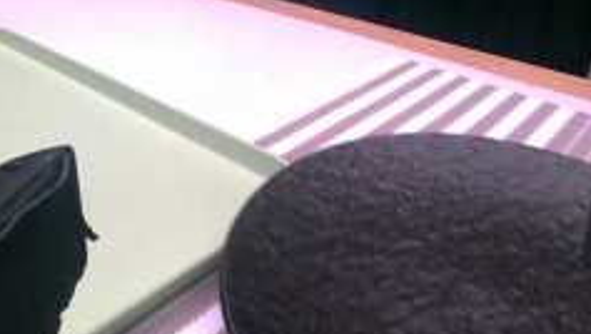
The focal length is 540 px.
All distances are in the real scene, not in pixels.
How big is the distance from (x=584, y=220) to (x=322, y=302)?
131mm

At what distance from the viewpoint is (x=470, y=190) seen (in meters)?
0.270

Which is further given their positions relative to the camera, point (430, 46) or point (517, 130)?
point (430, 46)

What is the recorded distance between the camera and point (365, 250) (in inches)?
9.22

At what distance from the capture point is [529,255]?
9.28 inches

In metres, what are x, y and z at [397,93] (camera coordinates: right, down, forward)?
(0.075, -0.054, 0.398)

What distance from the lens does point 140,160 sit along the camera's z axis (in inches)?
11.89

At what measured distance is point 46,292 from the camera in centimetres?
7.6

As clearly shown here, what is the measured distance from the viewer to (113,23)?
527 millimetres

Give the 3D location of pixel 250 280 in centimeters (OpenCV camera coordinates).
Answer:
(-1.7, 4.2, 20.3)

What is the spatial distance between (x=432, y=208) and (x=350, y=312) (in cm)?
8.0

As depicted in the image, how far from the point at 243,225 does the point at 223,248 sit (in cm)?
1.5

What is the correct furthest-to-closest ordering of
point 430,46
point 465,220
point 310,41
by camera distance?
1. point 430,46
2. point 310,41
3. point 465,220

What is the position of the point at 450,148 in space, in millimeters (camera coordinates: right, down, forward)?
(82, -10, 290)

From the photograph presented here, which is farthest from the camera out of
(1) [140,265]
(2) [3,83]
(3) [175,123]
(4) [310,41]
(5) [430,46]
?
(5) [430,46]

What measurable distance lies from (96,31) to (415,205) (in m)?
0.378

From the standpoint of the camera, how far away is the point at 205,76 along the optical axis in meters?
0.419

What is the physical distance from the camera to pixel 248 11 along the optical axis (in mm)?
573

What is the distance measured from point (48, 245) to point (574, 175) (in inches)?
10.25

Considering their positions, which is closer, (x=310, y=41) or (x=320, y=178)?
(x=320, y=178)

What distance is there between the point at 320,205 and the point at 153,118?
144mm

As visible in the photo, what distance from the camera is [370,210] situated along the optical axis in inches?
10.06

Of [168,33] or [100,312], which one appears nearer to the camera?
[100,312]
